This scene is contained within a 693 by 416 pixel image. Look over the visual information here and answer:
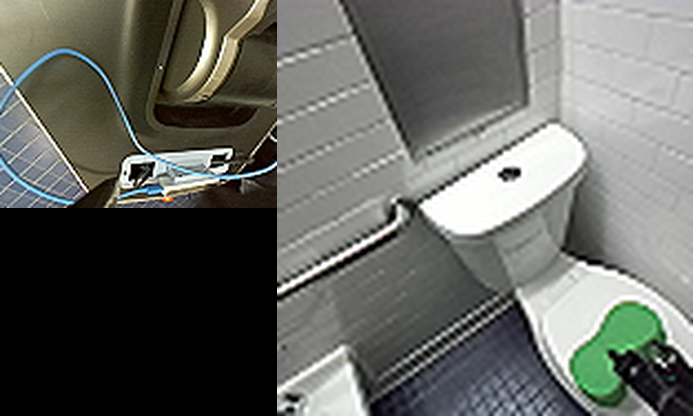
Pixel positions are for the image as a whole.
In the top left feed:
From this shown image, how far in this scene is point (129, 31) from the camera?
0.744 ft

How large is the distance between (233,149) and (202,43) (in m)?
0.27

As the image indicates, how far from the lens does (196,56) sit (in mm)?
187

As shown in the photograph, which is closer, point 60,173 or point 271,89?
point 271,89

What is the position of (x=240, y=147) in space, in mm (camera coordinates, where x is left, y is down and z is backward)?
(-200, 85, -379)

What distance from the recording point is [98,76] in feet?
0.75

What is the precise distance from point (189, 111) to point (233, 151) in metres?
0.14

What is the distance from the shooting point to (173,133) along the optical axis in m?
0.27

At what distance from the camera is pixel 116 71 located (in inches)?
9.34

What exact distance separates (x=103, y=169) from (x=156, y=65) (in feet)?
0.52

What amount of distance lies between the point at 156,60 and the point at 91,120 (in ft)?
0.34

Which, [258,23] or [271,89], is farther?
[271,89]

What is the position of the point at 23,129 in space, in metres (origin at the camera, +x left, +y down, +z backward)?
(0.313, 0.070, -0.547)

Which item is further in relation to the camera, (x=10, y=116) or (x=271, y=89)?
(x=10, y=116)

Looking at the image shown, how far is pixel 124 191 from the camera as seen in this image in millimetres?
293

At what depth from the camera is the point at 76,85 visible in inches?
8.75

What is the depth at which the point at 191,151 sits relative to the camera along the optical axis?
327 millimetres
